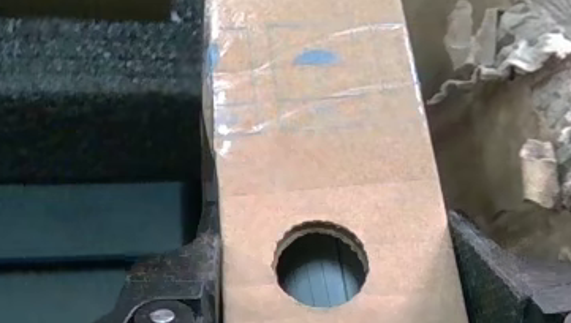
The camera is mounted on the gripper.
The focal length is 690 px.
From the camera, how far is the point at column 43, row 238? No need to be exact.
34 centimetres
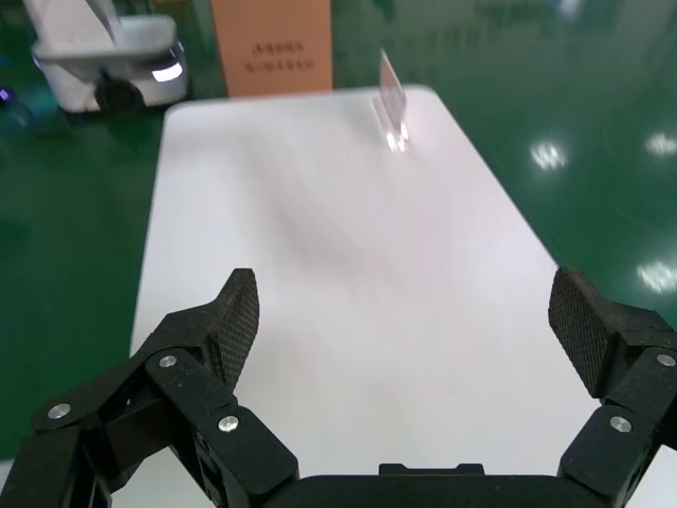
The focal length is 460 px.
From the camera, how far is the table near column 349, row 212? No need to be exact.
72 centimetres
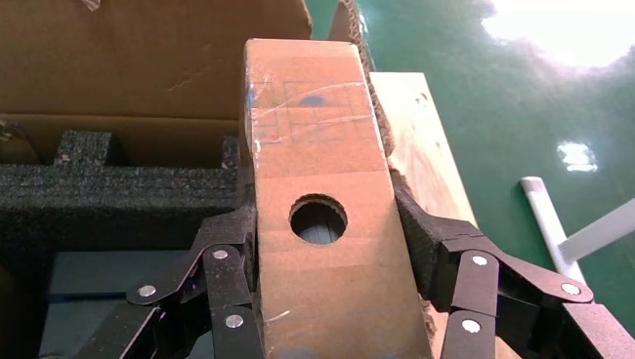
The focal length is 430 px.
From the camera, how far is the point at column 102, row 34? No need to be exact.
30 centimetres
